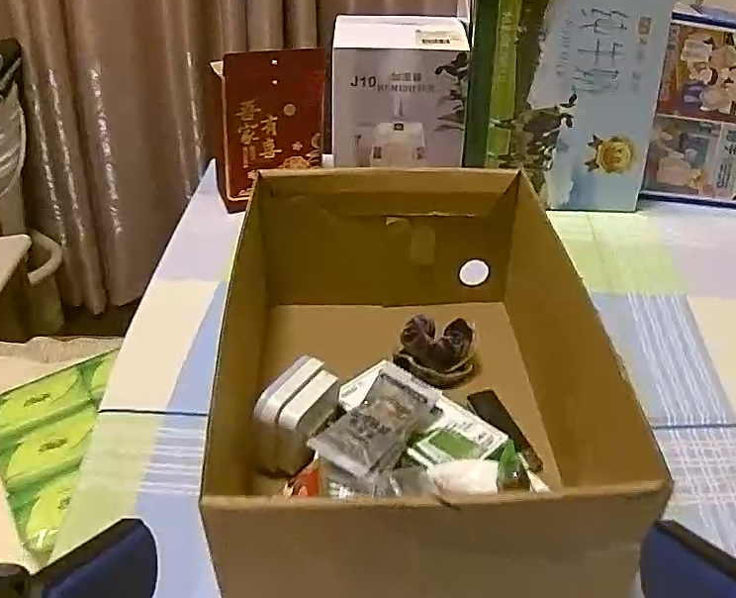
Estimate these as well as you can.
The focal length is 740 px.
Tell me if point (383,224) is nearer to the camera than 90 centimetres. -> Yes
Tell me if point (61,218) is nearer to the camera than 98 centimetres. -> No
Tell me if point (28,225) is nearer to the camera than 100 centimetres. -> No
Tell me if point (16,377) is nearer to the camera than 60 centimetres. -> No
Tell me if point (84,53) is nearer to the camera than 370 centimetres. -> Yes
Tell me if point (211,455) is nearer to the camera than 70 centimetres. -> Yes
